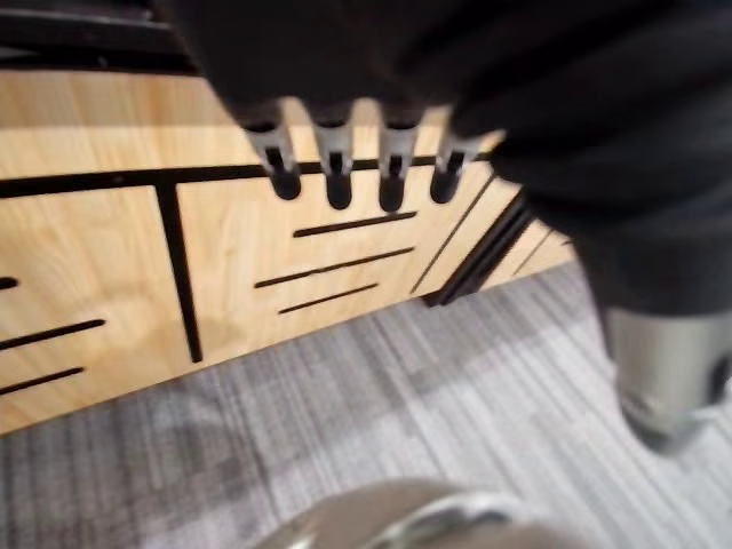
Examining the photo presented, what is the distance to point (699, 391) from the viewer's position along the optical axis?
0.086m

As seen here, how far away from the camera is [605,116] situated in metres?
0.041

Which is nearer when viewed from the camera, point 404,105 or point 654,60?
point 654,60

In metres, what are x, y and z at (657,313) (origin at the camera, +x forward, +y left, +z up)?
(0.065, -0.052, -0.006)

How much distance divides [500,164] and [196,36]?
0.048 meters

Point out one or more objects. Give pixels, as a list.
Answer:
- wooden panel (228, 264)

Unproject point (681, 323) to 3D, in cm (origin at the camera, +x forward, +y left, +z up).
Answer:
(7.5, -6.6, -0.9)

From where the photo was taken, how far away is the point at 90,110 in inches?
7.27

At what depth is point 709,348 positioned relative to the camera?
77mm

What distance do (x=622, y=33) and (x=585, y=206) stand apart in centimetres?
2.2

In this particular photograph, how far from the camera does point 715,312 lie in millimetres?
69

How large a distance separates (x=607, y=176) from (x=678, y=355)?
0.061m

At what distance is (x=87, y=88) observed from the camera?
0.177 metres

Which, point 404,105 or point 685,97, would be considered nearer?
point 685,97

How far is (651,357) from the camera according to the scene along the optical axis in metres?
0.084

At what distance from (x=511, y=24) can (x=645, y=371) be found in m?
0.090

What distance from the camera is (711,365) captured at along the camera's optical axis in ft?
0.265
